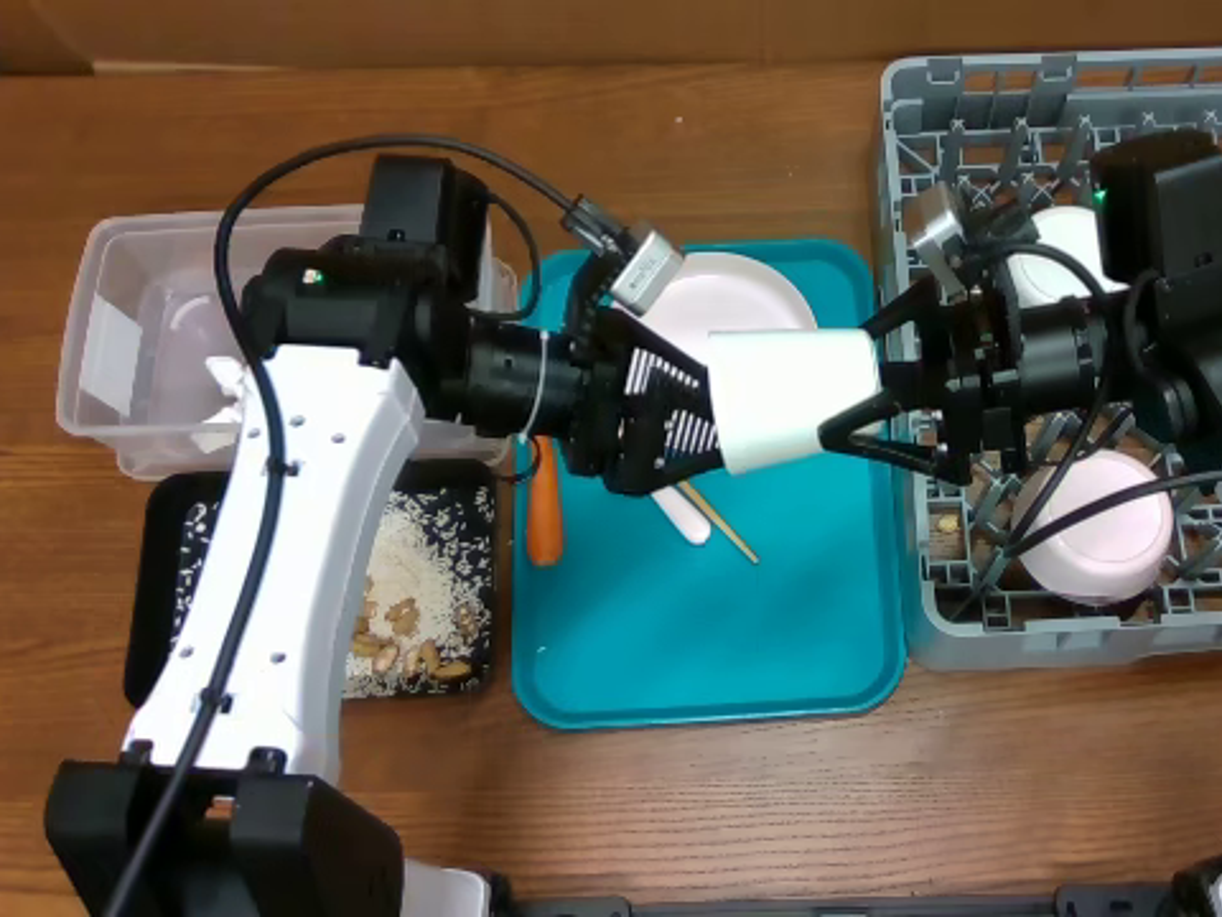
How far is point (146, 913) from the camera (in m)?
0.415
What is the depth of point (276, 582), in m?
0.436
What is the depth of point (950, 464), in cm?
58.6
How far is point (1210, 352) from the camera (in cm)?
50.6
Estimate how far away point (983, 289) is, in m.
0.607
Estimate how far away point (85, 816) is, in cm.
39.2
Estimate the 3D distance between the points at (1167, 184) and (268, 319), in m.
0.396
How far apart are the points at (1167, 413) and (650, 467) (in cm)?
25.3
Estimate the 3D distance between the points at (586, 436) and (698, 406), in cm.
5.9
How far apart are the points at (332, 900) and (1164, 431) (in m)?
0.386
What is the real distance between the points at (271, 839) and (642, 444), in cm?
25.7
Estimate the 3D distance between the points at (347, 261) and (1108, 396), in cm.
37.2
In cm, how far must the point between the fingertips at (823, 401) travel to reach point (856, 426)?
3.9
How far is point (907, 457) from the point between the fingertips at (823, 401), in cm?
5.8
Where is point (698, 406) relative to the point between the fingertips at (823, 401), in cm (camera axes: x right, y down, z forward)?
-6.5, 0.4, -2.2
